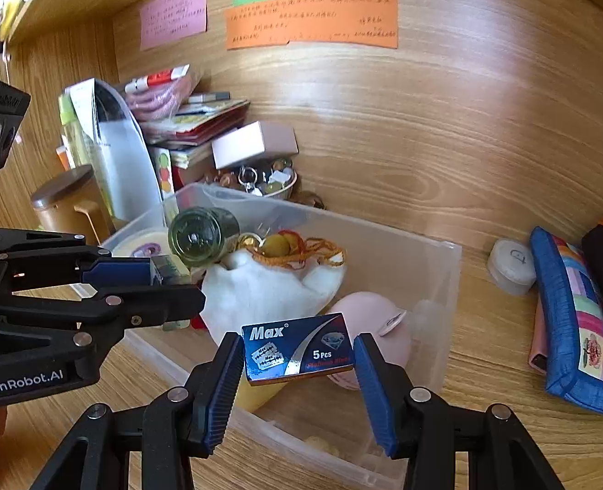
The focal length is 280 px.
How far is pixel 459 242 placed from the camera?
0.309m

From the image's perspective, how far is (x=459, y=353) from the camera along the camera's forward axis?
197 mm

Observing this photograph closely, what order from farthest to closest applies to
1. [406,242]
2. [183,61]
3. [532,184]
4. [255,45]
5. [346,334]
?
1. [183,61]
2. [255,45]
3. [532,184]
4. [406,242]
5. [346,334]

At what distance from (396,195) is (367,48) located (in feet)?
0.571

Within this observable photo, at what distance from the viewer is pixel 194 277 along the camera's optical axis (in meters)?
0.213

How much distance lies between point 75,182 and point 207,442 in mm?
296

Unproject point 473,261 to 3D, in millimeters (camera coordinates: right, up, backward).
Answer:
(202, -15, -288)

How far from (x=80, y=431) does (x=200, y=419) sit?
0.124 feet

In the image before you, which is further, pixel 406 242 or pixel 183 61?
pixel 183 61

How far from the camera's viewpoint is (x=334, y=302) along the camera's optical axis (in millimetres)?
185

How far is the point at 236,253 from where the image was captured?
0.632 ft

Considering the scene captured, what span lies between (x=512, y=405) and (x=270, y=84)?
0.413 metres

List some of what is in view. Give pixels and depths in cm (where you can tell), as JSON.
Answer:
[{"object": "blue Max razor-blade box", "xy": [296, 347], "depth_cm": 11.8}, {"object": "small white pot", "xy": [512, 265], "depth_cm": 24.2}, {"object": "blue pencil case", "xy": [576, 315]}]

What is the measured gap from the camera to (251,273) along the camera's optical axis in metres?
0.166

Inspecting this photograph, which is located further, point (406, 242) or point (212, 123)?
point (212, 123)

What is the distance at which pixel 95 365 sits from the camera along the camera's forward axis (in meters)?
0.071

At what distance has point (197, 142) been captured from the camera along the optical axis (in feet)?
0.916

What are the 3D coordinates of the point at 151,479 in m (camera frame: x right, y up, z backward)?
(-0.033, -0.050, -0.039)
